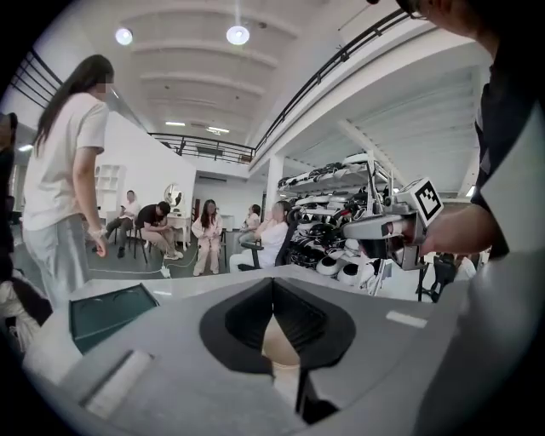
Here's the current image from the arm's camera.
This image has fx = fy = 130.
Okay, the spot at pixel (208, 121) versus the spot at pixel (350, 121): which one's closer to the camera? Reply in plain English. In this photo, of the spot at pixel (208, 121) and the spot at pixel (350, 121), the one closer to the camera is the spot at pixel (350, 121).
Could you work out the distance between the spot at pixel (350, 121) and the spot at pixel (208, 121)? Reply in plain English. In the real scene, the spot at pixel (350, 121) and the spot at pixel (208, 121) are separated by 8.32 meters, point to point.
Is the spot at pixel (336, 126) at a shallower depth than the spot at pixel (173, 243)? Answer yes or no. Yes.
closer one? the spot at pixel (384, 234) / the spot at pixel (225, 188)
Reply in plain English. Of the spot at pixel (384, 234) and the spot at pixel (225, 188), nearest the camera position is the spot at pixel (384, 234).
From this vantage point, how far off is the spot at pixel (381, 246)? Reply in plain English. The estimated depth of the spot at pixel (381, 246) from the camera is 0.19 meters.
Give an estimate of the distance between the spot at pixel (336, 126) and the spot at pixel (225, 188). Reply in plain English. The direct distance between the spot at pixel (336, 126) and the spot at pixel (225, 188) works out to 5.18 meters.
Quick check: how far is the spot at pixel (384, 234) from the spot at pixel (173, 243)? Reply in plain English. The segment joining the spot at pixel (384, 234) and the spot at pixel (173, 243) has a length of 3.09 meters.
